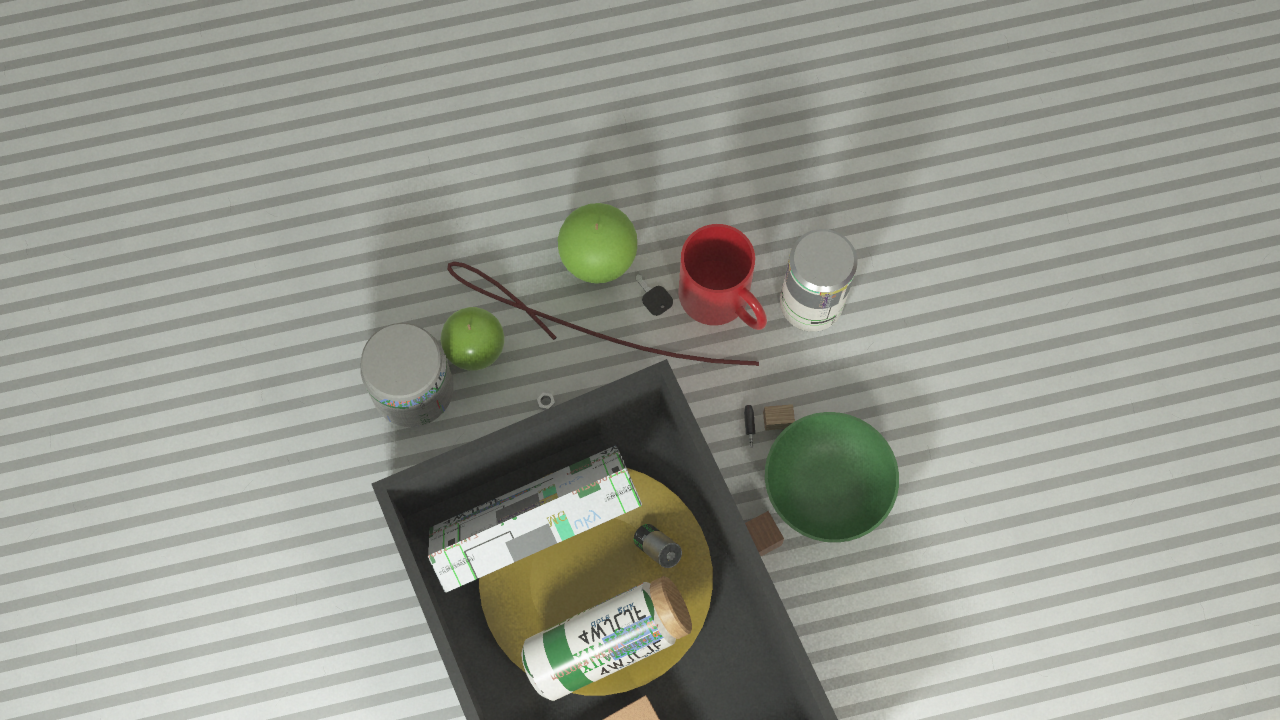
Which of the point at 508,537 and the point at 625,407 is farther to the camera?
the point at 625,407

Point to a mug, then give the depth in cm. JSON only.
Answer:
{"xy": [719, 269], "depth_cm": 170.6}

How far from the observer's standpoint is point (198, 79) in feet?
5.84

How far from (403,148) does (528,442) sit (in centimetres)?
38.7

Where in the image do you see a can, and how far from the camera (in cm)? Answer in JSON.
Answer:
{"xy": [817, 280], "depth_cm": 157.5}

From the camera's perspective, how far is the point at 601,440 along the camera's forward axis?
164.8 cm

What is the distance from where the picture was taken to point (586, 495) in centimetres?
150.3

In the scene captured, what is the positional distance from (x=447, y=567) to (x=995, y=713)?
1.775ft

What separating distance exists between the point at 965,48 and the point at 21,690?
1.18m

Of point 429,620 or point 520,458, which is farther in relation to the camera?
point 520,458

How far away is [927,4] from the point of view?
1.81 m

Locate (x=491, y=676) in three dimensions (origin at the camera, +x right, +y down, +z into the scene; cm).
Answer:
(-14.3, 30.4, 157.2)

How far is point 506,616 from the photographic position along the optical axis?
157.6cm

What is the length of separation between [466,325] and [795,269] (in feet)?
1.08

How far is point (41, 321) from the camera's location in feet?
5.55

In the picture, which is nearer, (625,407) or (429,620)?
(429,620)

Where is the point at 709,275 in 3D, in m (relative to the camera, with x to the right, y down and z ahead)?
(0.072, -0.088, 1.703)

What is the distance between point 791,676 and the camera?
5.020 ft

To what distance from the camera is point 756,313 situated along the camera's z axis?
1616mm
